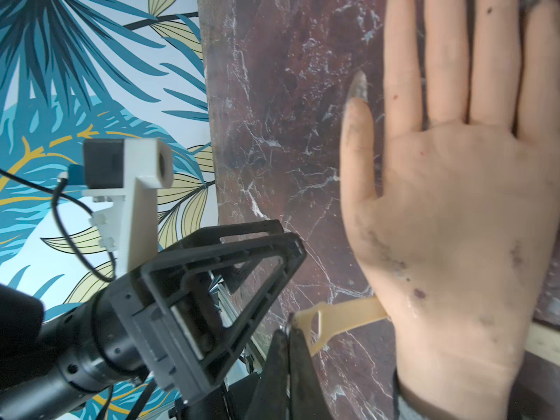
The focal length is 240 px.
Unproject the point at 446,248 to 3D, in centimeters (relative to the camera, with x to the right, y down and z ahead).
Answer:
(7.6, 1.6, 10.6)

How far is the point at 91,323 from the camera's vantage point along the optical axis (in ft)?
0.483

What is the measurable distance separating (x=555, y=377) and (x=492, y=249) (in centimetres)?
6.9

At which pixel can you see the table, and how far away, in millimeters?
(264, 109), 308 millimeters

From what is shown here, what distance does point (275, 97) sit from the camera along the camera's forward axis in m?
0.280

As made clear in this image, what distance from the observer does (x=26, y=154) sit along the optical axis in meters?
0.449

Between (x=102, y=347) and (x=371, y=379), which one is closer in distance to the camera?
(x=102, y=347)

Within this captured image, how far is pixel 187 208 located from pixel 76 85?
12.19 inches

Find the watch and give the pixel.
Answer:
(348,315)

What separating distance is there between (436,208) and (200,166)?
1.912 ft

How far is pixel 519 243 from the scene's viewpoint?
0.307ft

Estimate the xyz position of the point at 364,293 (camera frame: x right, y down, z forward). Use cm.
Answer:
(7.3, 6.7, 20.2)

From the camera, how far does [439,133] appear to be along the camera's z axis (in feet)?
0.354

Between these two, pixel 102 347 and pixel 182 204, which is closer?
pixel 102 347

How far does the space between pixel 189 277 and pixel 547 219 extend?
0.154 m

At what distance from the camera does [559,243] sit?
9.9 cm

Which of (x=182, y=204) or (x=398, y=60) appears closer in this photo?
(x=398, y=60)

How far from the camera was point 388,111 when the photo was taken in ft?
0.411

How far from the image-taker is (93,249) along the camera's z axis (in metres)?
0.522
